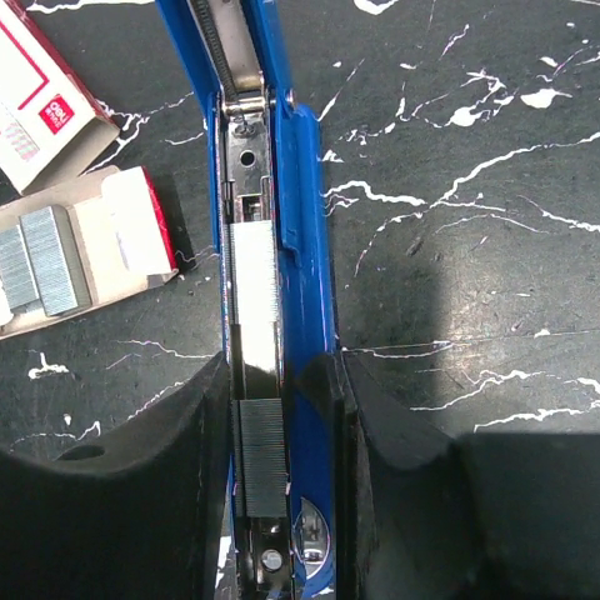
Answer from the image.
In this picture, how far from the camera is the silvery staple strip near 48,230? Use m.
Its depth is about 0.16 meters.
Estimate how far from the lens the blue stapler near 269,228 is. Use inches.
About 5 inches.
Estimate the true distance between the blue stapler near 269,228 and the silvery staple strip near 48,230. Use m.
Roughly 0.09 meters in a straight line.
